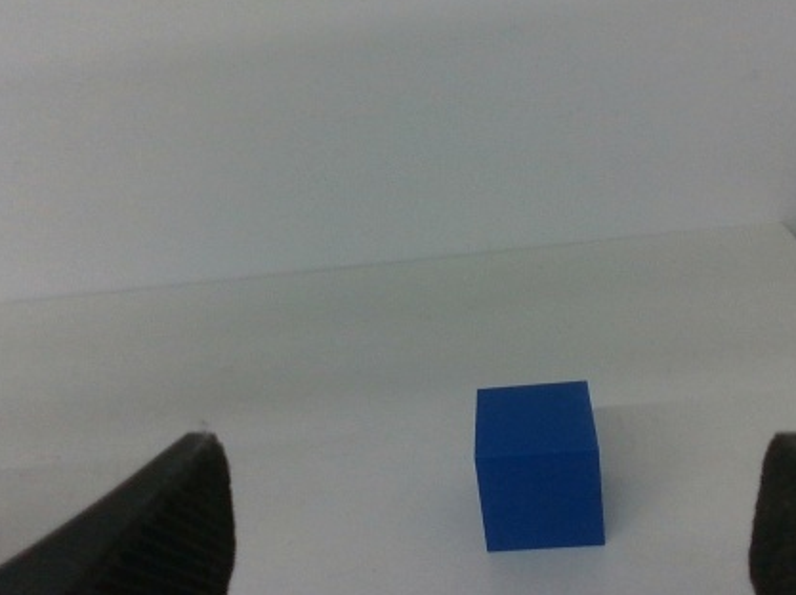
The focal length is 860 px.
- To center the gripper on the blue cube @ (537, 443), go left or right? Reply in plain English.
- Relative to my fingers, the blue cube @ (537, 443) is on my right.
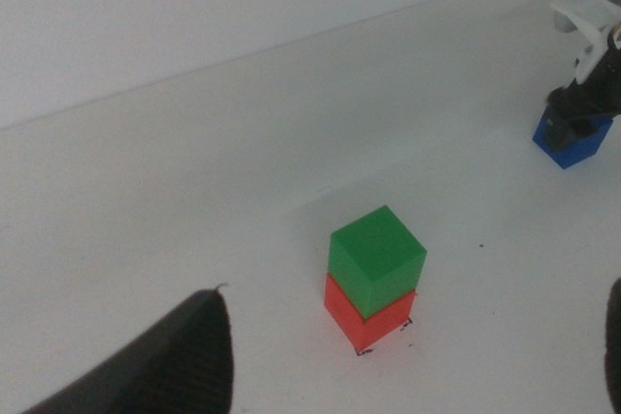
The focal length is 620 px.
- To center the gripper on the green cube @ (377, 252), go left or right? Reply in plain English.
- Relative to my fingers, the green cube @ (377, 252) is on my left.
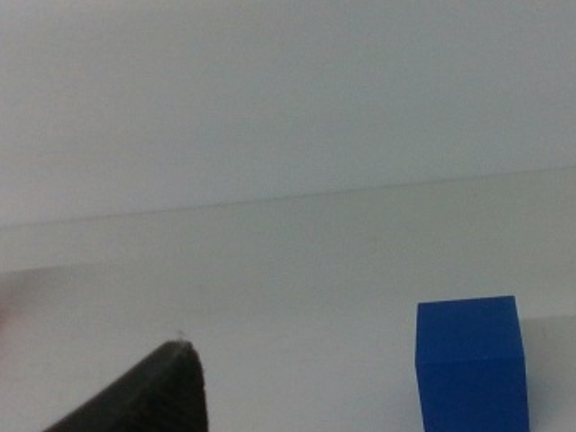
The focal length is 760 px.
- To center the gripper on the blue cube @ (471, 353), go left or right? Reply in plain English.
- Relative to my fingers, the blue cube @ (471, 353) is on my right.
